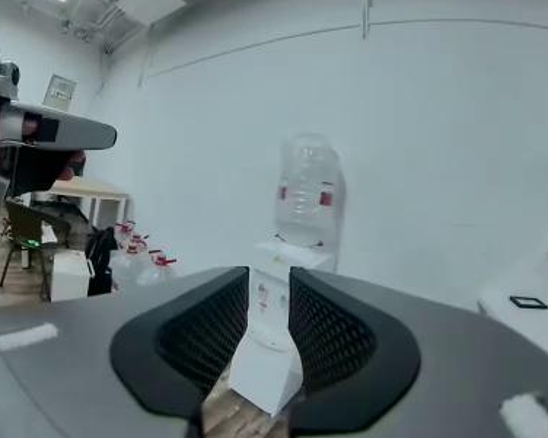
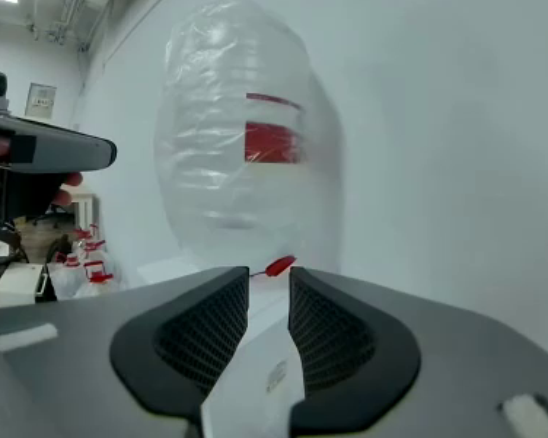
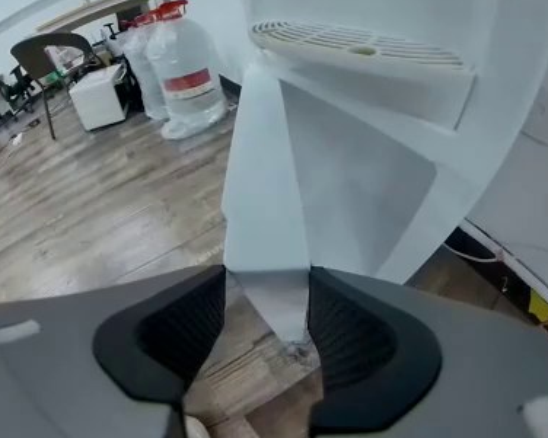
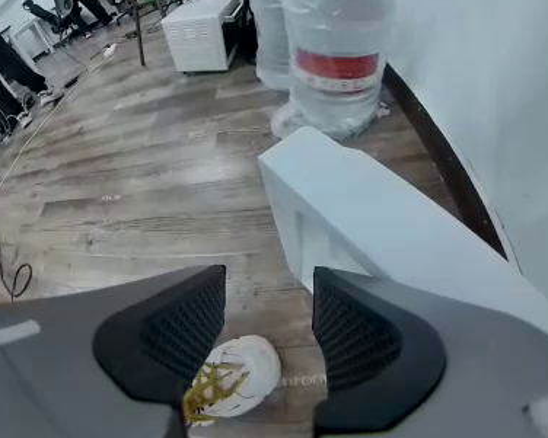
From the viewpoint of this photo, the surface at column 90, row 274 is 19.8 inches away.
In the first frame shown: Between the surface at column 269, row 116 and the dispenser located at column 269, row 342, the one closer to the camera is the dispenser located at column 269, row 342.
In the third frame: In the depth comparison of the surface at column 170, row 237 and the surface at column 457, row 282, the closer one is the surface at column 457, row 282.
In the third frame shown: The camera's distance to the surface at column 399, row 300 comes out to 2.7 inches.
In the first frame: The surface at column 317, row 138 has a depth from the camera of 33.3 inches.
